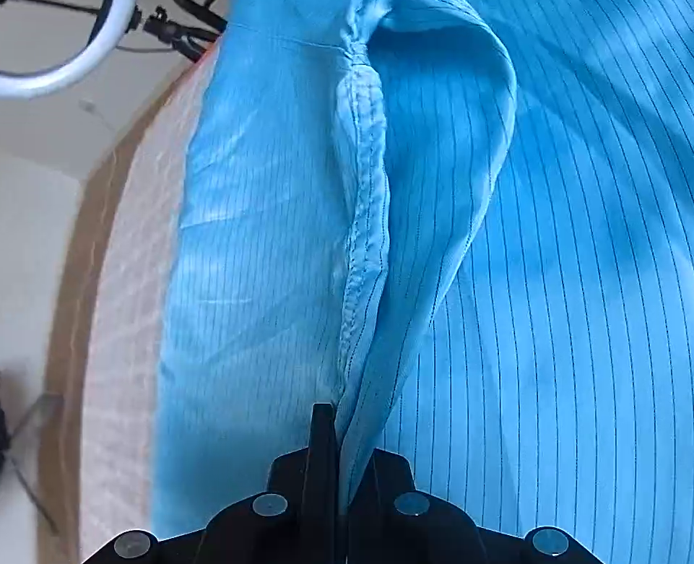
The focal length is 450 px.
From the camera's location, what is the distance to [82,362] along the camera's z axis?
1443mm

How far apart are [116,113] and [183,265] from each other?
2.057 m

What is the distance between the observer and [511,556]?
63 mm

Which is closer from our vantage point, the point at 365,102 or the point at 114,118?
the point at 365,102

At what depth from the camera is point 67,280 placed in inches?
80.05

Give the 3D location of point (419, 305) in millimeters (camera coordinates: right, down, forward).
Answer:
(21, 6, 124)

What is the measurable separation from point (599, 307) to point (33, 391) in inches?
104.79

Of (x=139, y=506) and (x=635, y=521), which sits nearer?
(x=635, y=521)

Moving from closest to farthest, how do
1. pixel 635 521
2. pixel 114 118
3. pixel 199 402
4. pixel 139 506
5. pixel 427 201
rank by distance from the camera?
pixel 635 521, pixel 427 201, pixel 199 402, pixel 139 506, pixel 114 118

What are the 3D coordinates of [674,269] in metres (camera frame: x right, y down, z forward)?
(0.091, -0.005, 0.099)

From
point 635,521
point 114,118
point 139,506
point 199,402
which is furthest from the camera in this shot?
point 114,118

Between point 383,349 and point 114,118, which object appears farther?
point 114,118

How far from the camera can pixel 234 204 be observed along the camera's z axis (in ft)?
0.690

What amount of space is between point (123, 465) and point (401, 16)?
33.9 centimetres

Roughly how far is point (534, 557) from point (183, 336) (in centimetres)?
18.2

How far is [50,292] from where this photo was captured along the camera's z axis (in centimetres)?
216.4

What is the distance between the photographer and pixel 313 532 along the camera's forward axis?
0.073 m

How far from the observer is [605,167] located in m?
0.116

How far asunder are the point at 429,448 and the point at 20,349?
8.595 ft

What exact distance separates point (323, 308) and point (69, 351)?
1.925 m

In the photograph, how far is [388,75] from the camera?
6.65 inches

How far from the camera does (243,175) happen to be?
214 mm

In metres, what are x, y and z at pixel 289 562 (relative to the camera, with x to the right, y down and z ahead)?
(-0.010, 0.049, 0.067)
